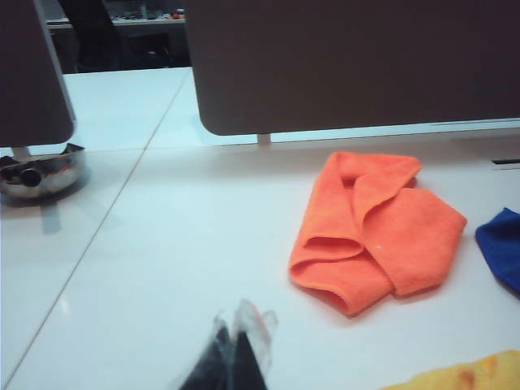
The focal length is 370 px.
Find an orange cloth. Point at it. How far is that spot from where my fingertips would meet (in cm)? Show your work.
Where the fingertips would meet: pixel (230, 343), depth ≈ 9.5 cm
Orange cloth: pixel (378, 237), depth ≈ 36.0 cm
Forward = object depth - fingertip depth = 36.0 - 9.5 = 26.5 cm
Right of the fingertips ≈ 11.8 cm
Down from the fingertips ≈ 0.3 cm
Straight-line distance = √(forward² + right² + down²) = √(26.5² + 11.8² + 0.3²) = 29.0 cm
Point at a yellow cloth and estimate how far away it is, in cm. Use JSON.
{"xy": [497, 371], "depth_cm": 21.0}
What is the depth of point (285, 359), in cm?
26.4
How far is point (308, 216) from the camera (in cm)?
39.4
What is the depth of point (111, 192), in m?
0.495
